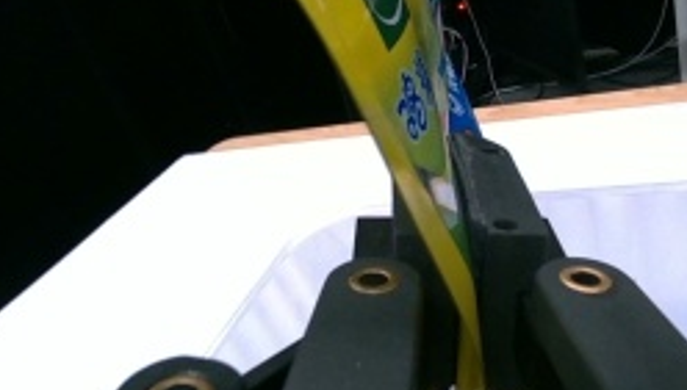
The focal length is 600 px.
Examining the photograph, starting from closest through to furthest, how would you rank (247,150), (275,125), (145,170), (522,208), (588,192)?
1. (522,208)
2. (588,192)
3. (247,150)
4. (145,170)
5. (275,125)

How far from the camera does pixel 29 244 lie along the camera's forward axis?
1168 millimetres

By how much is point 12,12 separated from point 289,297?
44.69 inches

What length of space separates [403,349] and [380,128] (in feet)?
0.08

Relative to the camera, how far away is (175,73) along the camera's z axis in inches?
56.82

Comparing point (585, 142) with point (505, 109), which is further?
point (505, 109)

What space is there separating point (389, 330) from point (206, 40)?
58.14 inches

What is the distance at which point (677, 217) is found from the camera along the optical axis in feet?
0.63

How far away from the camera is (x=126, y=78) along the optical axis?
4.385 feet

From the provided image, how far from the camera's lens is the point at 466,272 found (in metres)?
0.08

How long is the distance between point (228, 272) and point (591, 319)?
359mm

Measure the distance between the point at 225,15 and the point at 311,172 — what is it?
1.13 m

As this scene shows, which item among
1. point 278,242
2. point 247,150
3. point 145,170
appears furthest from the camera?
point 145,170

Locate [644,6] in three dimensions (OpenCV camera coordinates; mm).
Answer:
(883, -552, 1670)

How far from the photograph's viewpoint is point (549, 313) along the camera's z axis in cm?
6.7

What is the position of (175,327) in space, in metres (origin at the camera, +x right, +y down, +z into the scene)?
(-0.100, 0.080, 0.377)

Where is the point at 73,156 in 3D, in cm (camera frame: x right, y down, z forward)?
(-53.5, -7.9, 124.2)

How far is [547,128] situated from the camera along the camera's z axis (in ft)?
1.36

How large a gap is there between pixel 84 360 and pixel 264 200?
0.537ft

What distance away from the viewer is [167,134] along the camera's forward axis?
1.43 m

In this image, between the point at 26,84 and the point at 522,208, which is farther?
the point at 26,84

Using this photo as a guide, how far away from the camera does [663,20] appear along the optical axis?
5.446 feet

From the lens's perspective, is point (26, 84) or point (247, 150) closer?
point (247, 150)
